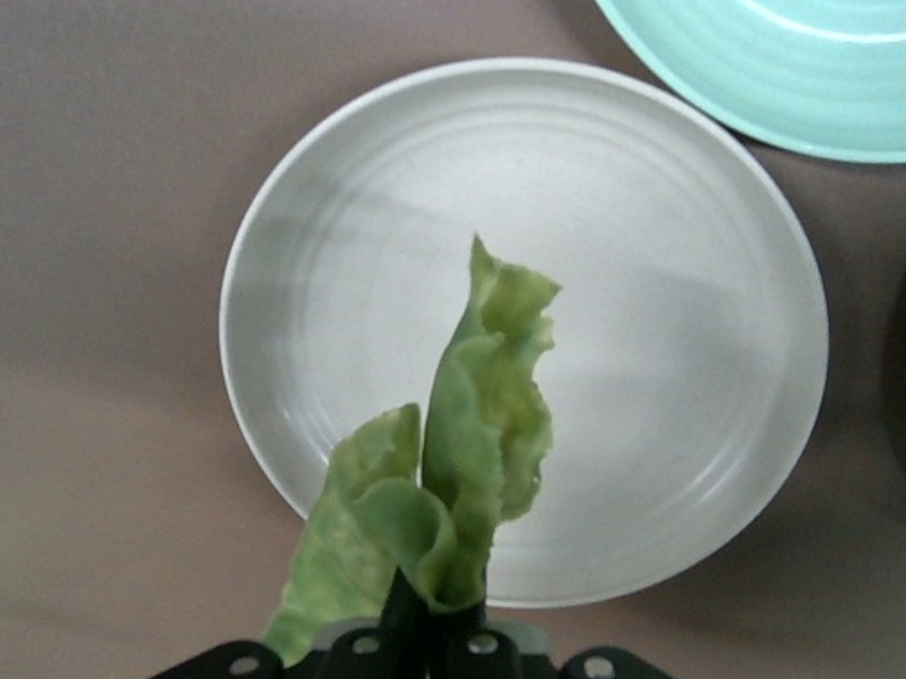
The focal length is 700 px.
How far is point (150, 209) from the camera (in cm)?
24.3
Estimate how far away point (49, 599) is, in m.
0.33
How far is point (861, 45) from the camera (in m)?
0.19
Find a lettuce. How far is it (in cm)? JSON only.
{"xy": [471, 433], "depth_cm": 12.9}
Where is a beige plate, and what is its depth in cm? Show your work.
Position in the image: (624, 234)
Opposite edges: (256, 196), (800, 452)
Apparent span = √((800 − 256)² + (452 − 196)²) = 601 px
Real span ≈ 19.3 cm
Distance from the camera = focal length × real span ÷ apparent span = 700 × 19.3 ÷ 601 = 22.5 cm
